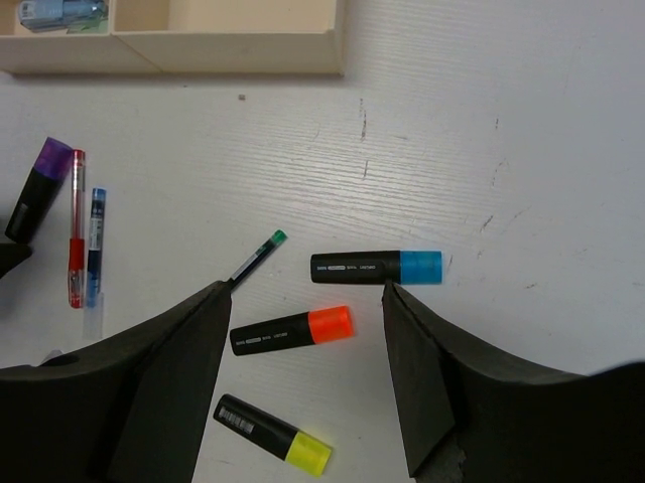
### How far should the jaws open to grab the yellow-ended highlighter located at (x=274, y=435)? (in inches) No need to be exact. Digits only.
1

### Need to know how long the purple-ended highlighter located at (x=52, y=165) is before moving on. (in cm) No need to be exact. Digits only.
10

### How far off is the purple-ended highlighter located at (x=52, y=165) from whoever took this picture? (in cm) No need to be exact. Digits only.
36

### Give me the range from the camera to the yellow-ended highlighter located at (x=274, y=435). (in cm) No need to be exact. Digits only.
33

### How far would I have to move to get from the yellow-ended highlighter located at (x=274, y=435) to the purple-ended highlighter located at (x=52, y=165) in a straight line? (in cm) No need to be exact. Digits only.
32

